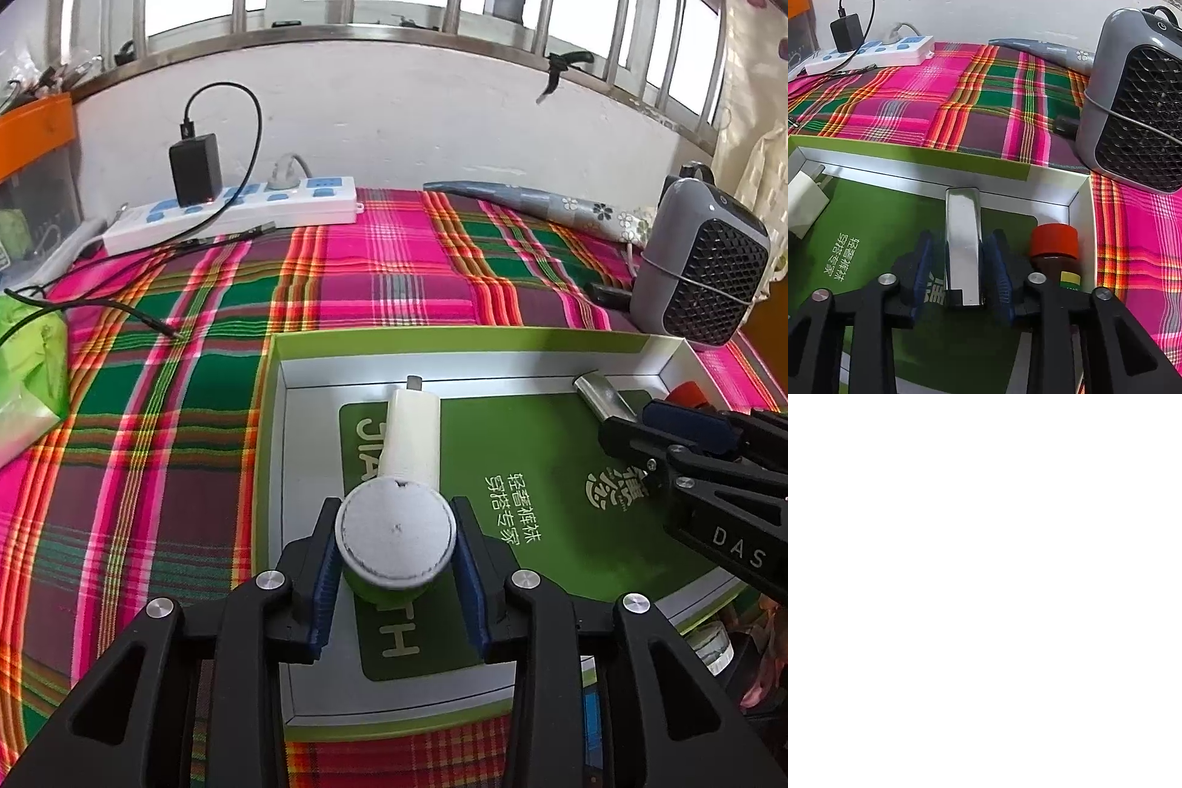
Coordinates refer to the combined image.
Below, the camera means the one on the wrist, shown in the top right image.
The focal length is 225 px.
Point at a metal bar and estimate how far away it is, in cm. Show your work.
Pixel: (962, 244)
Opposite edges: (945, 247), (981, 247)
Size in the image = 981 - 945 = 36 px
Physical size ≈ 2.0 cm
Depth = focal length * physical size / size in the image = 225 * 2.0 / 36 = 12.5 cm
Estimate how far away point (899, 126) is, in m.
0.204
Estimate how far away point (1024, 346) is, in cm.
9.3
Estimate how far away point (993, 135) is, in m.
0.186
